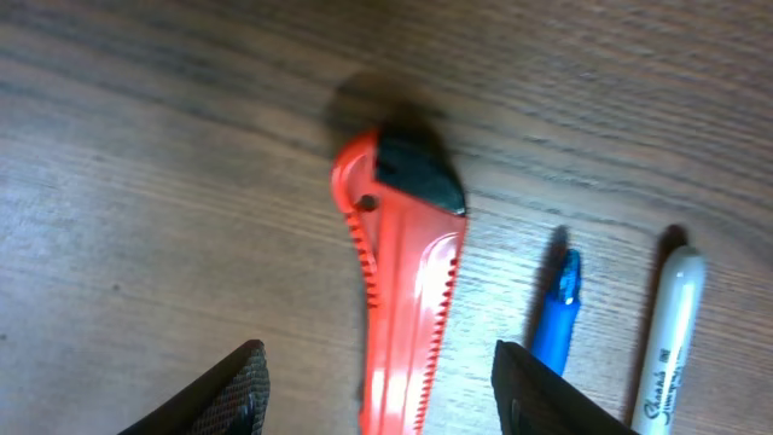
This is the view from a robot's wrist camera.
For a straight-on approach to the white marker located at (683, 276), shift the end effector ninety-one millimetres right and six millimetres up.
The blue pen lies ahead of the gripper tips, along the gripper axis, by thirty millimetres.
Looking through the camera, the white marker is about one hundred seventeen millimetres away.
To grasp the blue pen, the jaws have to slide right.
